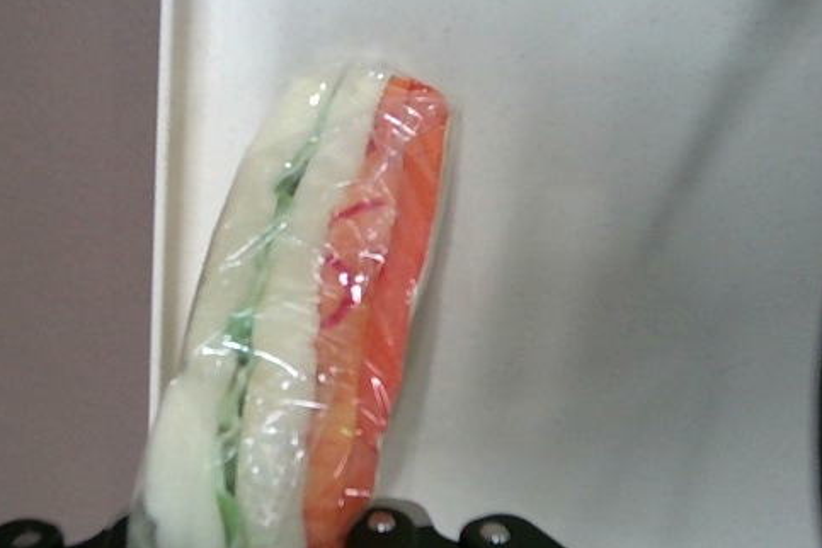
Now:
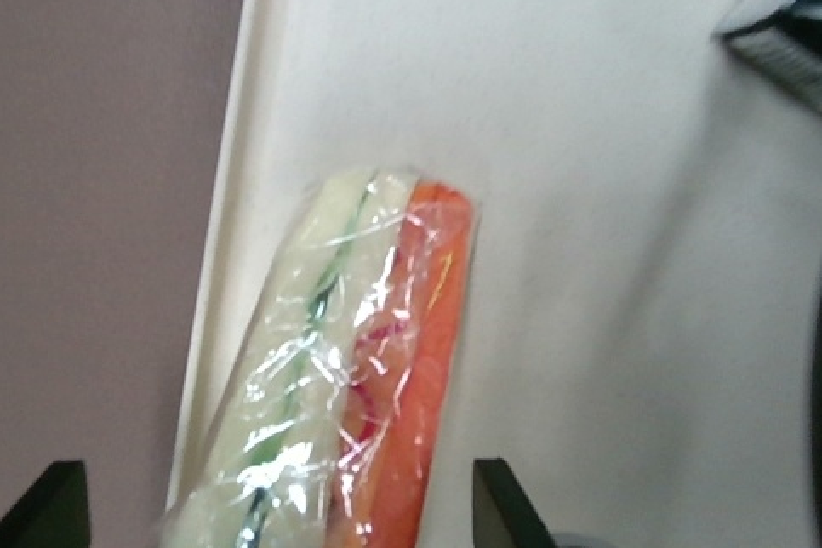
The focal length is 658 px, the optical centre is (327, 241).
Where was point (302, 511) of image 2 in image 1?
[282, 362]
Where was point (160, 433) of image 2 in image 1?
[139, 303]
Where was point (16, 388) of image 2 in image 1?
out of view
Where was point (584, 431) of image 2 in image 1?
[569, 264]
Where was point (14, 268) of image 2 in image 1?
out of view
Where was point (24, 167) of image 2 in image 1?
out of view
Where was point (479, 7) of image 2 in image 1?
out of view
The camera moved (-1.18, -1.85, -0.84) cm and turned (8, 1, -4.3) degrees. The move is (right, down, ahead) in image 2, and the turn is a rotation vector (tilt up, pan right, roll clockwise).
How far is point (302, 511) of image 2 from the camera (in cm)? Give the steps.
Same point in image 1: (282, 362)
Lens distortion: small
Without the rotation = (282, 362) rotated by (-8, -1, 4.3) degrees = (256, 456)
Disparity in y = 456 - 511 = -55 px
Pixels from centre = 456 - 241 = 215 px
Depth = (focal length × move down - pixels from centre × move ahead) / disparity = (658 × (-1.85) - 215 × (-0.84)) / (-55) = (-1217.3 - (-180.6)) / (-55) = -1036.7 / (-55) = 18.8 cm
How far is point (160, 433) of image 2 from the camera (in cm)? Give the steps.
Same point in image 1: (139, 303)
Lens distortion: small
Without the rotation = (139, 303) rotated by (-8, -1, 4.3) degrees = (114, 383)
Disparity in y = 383 - 433 = -50 px
Pixels from centre = 383 - 241 = 142 px
Depth = (focal length × move down - pixels from centre × move ahead) / disparity = (658 × (-1.85) - 142 × (-0.84)) / (-50) = (-1217.3 - (-119.28)) / (-50) = -1098.02 / (-50) = 22.0 cm
